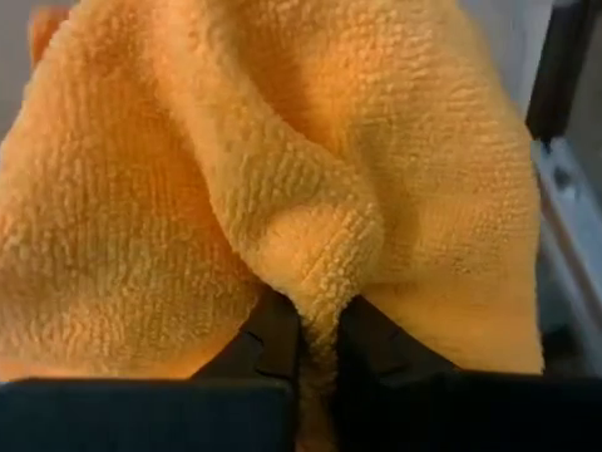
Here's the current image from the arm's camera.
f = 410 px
[request] Estimate depth: the spot at [398, 19]. I need it in m.
[reply] 0.091 meters.
[request] does the spot at [403, 165] sit closer to the lens than the spot at [380, 322] does
[reply] No.
[request] What's the range from the camera to the orange towel at [316, 288], in m?
[reply] 0.085 meters.
[request] From this vantage point, how far off is the spot at [70, 288], in m?
[reply] 0.095 meters.
